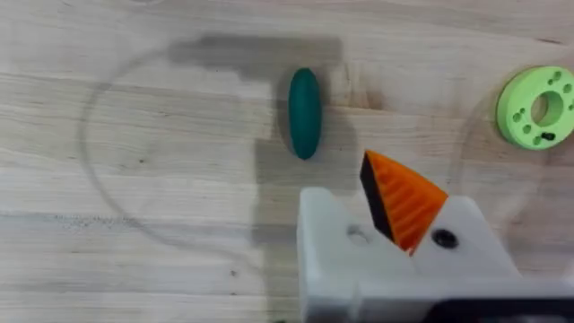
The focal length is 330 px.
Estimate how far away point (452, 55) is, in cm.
36.0
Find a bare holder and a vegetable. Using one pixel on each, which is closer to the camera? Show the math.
Bare holder: pixel (509, 109), depth ~ 35.8 cm
Vegetable: pixel (305, 113), depth ~ 31.6 cm
Depths: 31.6 < 35.8
Answer: vegetable
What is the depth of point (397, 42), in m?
0.352
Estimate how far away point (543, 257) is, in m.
0.403
